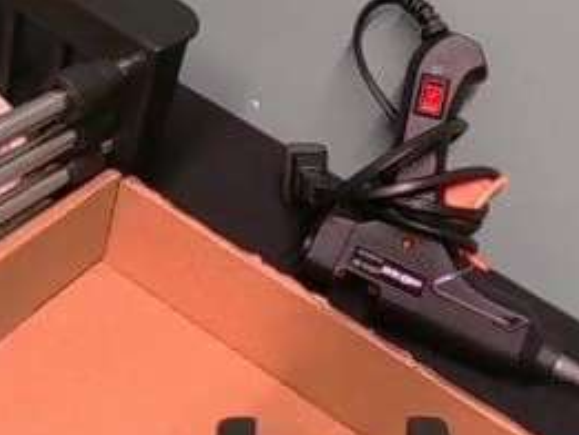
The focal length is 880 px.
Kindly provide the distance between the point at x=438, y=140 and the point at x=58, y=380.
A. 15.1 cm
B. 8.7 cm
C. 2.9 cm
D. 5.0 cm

A.

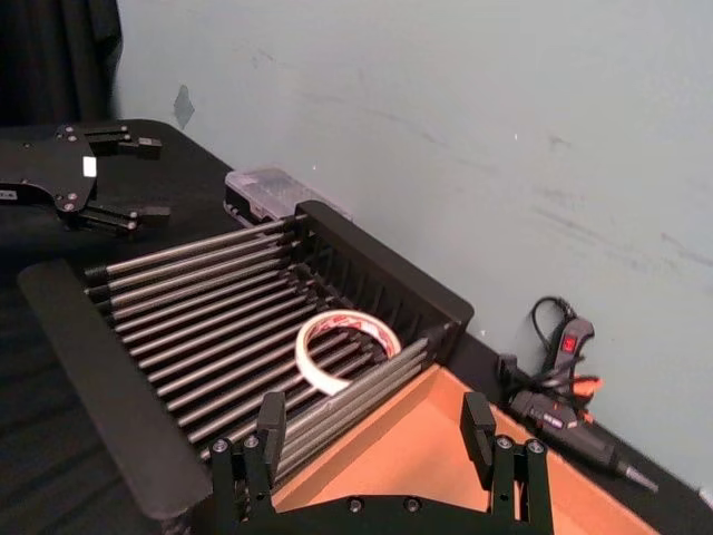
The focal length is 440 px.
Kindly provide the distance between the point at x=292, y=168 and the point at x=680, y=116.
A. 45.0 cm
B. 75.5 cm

A.

